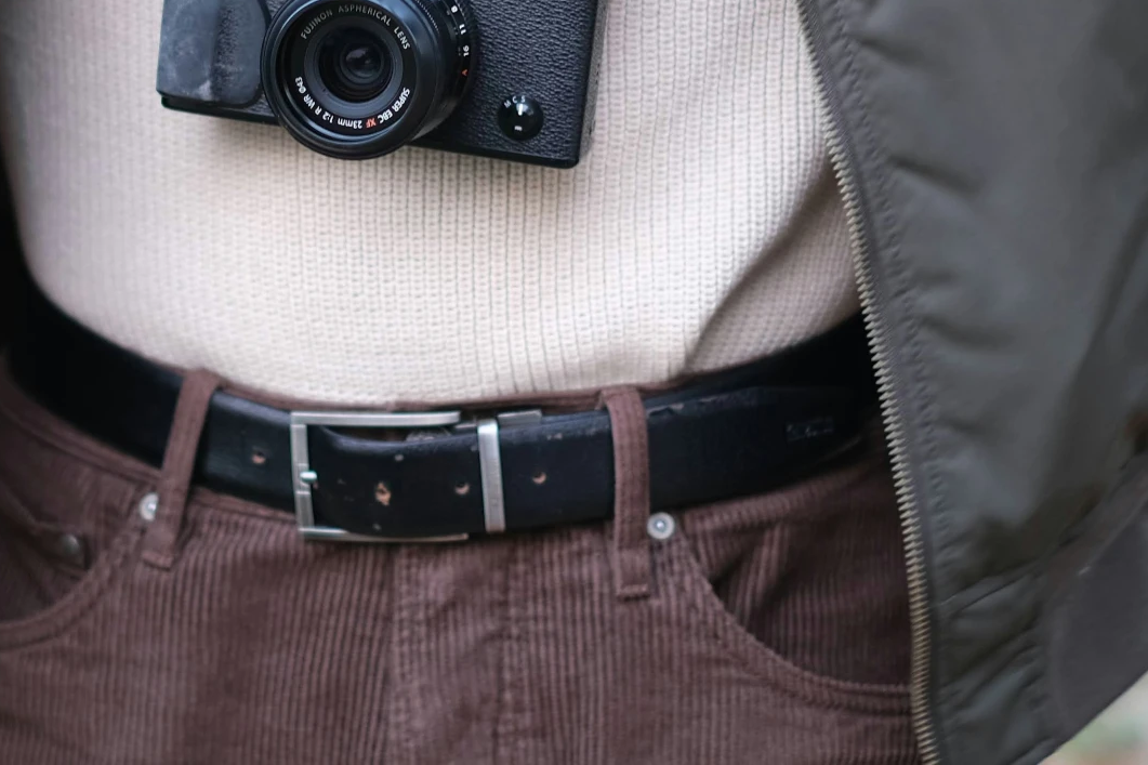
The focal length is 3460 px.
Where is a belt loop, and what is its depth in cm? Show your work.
Position in the image: (629, 493)
Endpoints: (627, 390), (634, 598)
Span in the image = sqrt((634 - 627)^2 + (598 - 390)^2) = 208 px
True span: about 6.8 cm
Depth = focal length * true span / span in the image = 3460 * 6.8 / 208 = 113.1 cm
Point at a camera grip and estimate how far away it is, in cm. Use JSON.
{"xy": [211, 26], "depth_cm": 112.4}
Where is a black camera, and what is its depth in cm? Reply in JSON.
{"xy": [382, 13], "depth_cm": 109.7}
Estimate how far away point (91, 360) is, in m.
1.20
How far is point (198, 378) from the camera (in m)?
1.17
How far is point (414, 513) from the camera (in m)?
1.14
